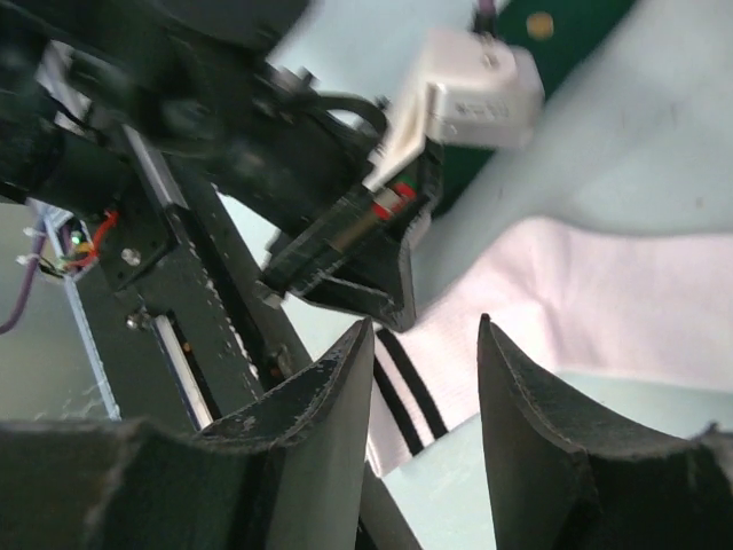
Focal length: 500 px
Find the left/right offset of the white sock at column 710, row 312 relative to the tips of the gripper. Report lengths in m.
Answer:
0.15m right.
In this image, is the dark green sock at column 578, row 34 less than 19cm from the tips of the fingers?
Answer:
No.
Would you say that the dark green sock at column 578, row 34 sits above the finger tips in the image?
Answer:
Yes.
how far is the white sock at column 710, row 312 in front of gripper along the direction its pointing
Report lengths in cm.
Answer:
~7cm.
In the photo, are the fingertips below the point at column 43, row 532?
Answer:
No.
